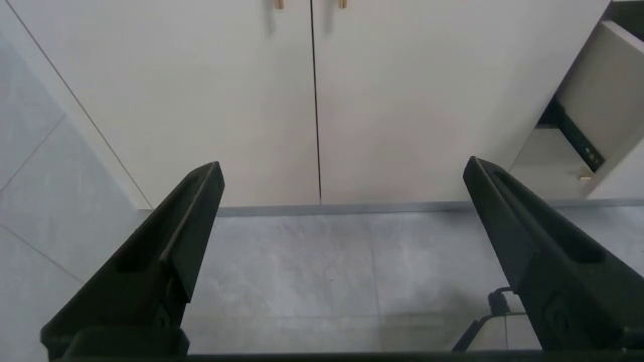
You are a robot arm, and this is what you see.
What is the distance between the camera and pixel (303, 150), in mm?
Roughly 611 mm from the viewpoint.
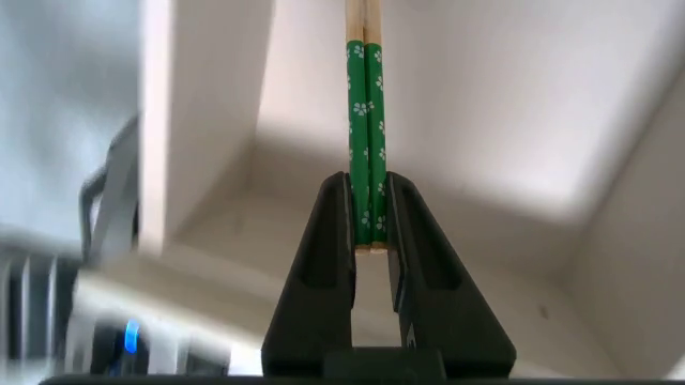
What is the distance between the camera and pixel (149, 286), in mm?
Roughly 226 mm from the viewpoint.
